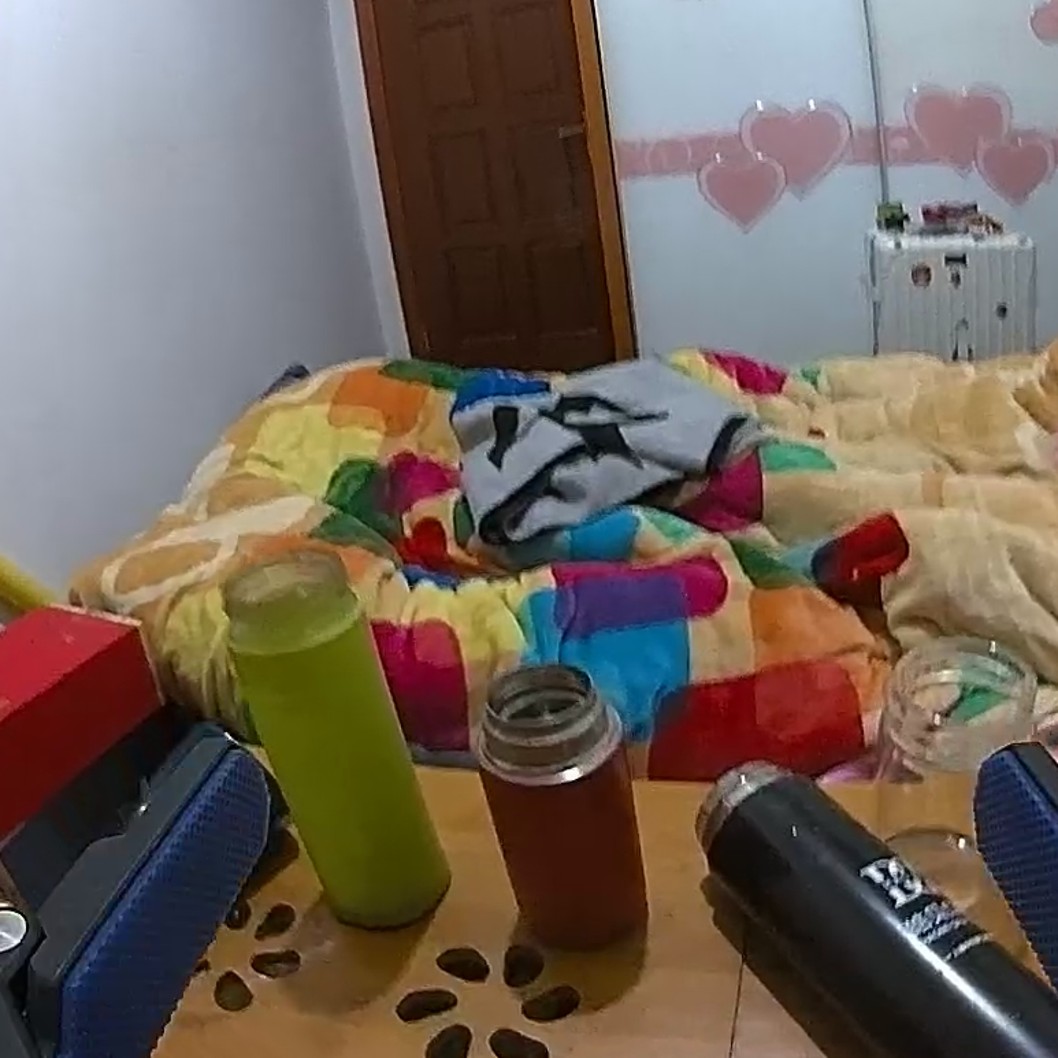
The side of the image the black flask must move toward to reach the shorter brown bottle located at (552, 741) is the left.
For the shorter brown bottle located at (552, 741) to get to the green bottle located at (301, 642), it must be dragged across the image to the left.
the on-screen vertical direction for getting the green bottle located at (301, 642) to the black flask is down
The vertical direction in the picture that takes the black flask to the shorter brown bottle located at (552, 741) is up.
